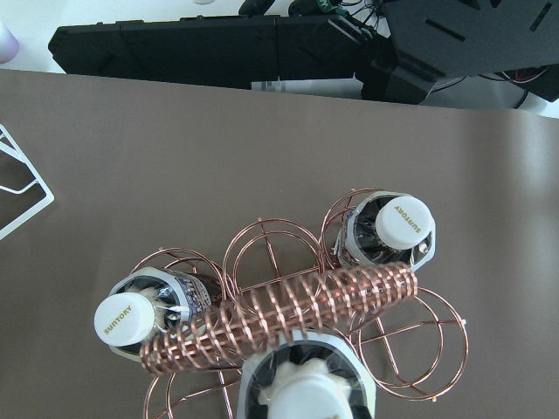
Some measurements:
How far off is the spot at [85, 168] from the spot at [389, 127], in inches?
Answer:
14.5 inches.
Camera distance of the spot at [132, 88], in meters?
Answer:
0.509 meters.
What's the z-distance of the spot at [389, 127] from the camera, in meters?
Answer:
0.488 meters.
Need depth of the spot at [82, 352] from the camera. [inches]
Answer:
17.1 inches.
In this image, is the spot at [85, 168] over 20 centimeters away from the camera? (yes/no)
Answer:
Yes.
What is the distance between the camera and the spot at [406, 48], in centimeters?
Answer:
47.9 centimeters.
